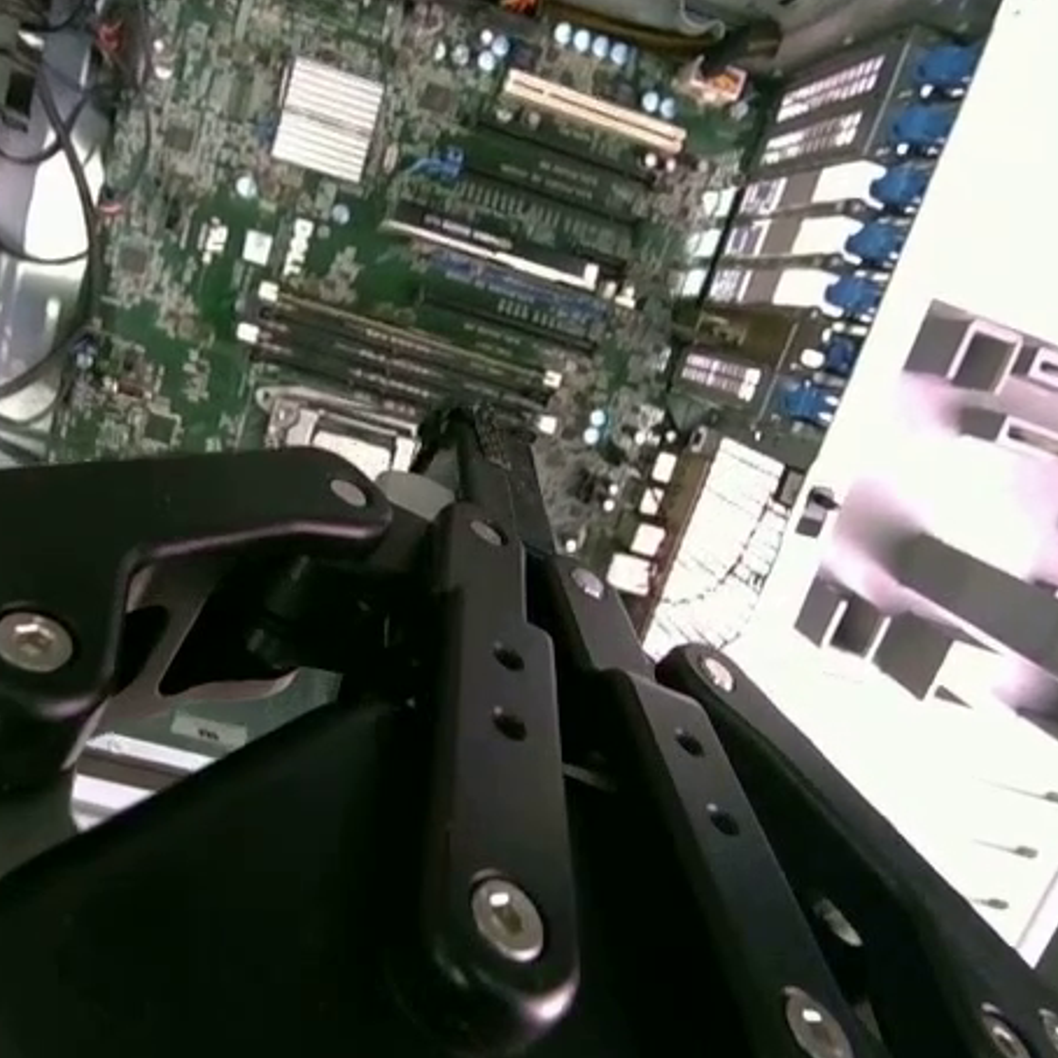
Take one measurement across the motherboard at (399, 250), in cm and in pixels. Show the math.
True size ≈ 26.2 cm
Opposite edges: (129, 196), (671, 306)
Apparent size = √((671 − 129)² + (306 − 196)²) = 553 px
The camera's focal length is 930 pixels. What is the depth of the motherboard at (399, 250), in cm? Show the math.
Distance from the camera = focal length × true size ÷ apparent size = 930 × 26.2 ÷ 553 = 44.1 cm
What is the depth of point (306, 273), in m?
0.438
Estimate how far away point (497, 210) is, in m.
0.434
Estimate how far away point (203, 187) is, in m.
0.425
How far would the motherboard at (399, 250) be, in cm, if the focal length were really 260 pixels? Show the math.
Distance from the camera = focal length × true size ÷ apparent size = 260 × 26.2 ÷ 553 = 12.3 cm
